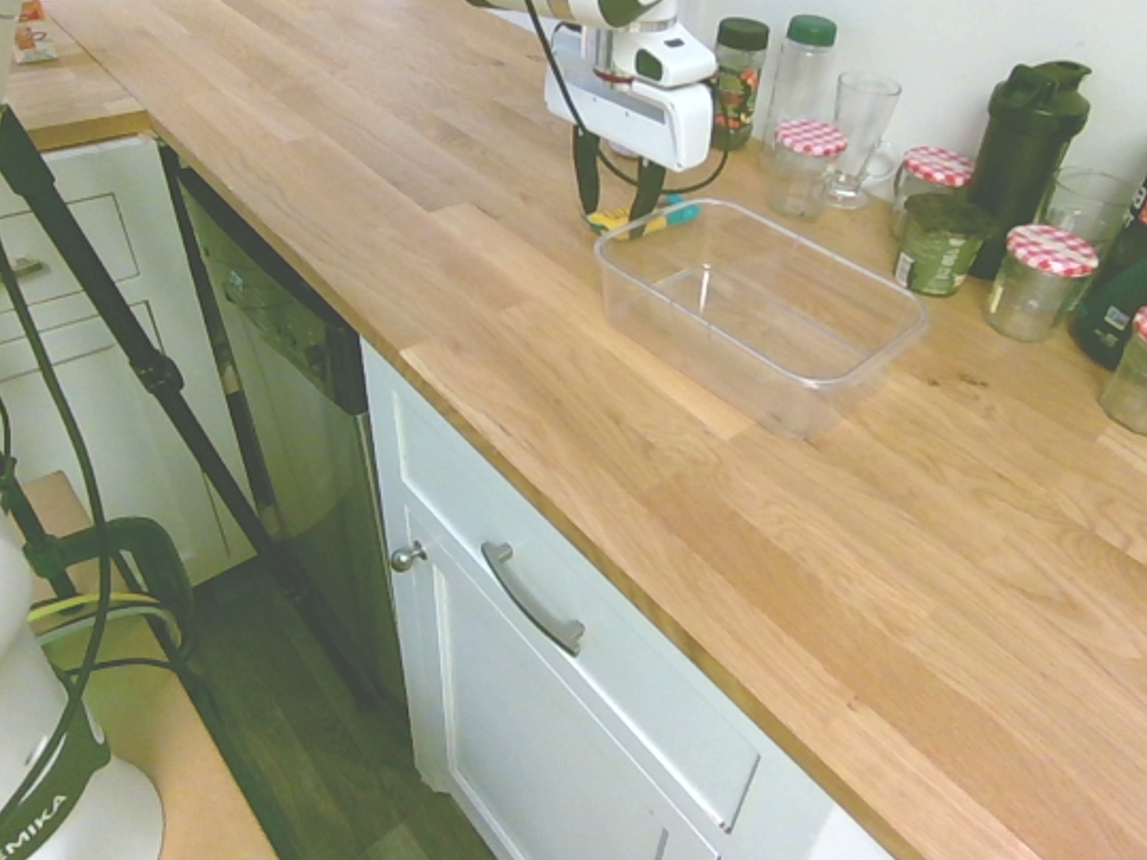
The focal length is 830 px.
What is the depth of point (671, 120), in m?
0.754
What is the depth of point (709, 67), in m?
0.747
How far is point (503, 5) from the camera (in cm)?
68.7
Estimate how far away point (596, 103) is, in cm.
81.7
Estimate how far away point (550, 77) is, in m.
0.851
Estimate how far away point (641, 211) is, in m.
0.840
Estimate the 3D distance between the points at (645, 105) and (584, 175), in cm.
13.2
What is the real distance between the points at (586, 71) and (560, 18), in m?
0.139
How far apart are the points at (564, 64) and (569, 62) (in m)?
0.008
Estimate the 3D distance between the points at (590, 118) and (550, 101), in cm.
6.2
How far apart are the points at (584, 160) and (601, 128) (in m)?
0.055
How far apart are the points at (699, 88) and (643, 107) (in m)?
0.057
